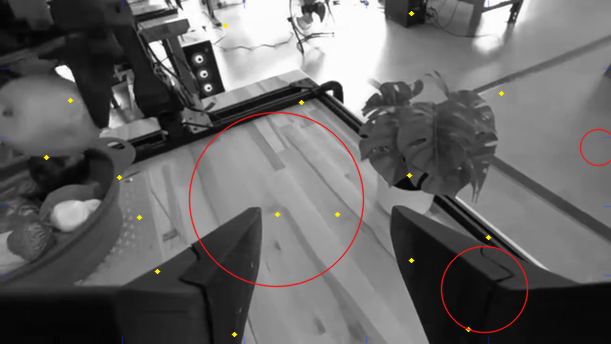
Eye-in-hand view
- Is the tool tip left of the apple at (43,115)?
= no
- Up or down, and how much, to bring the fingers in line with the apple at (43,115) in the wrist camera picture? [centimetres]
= up 0.8
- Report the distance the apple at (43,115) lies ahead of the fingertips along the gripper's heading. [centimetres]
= 16.1
